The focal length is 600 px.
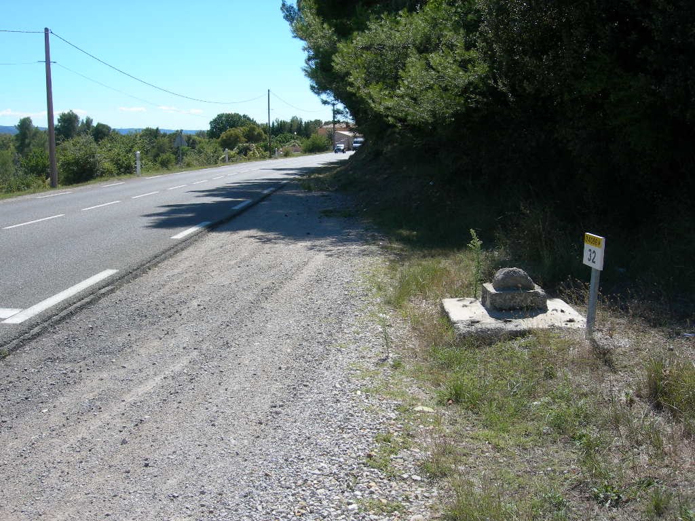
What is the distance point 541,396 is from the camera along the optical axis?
4.13 m

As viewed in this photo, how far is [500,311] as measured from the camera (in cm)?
562

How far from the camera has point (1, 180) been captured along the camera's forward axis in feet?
127

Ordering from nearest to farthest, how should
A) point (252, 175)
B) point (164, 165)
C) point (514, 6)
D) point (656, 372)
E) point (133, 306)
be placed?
point (656, 372), point (133, 306), point (514, 6), point (252, 175), point (164, 165)

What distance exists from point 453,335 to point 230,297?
274 centimetres

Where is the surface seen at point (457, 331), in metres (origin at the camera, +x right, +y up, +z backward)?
(0.95, -0.61, -5.18)

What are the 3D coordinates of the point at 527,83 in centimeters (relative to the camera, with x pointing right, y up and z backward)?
(265, 261, -883)

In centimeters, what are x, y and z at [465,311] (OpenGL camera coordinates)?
(110, -47, -564)

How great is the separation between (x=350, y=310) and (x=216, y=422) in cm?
274

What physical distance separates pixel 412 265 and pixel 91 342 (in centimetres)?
448

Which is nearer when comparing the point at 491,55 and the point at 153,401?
the point at 153,401

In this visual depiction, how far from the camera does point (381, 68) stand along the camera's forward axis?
45.9 feet

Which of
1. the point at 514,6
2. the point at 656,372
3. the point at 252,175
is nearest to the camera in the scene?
the point at 656,372

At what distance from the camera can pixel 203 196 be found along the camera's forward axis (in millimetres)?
18625

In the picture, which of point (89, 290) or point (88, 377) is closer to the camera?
point (88, 377)

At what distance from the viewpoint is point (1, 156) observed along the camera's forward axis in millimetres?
70312

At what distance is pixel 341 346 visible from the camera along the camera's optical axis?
527 centimetres

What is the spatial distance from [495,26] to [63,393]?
26.6 ft

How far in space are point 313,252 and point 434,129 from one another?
13.6ft

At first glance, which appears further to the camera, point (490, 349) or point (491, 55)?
point (491, 55)

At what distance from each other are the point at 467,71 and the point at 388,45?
3467 millimetres

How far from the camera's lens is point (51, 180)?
2666 cm

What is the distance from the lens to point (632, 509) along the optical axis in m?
2.84
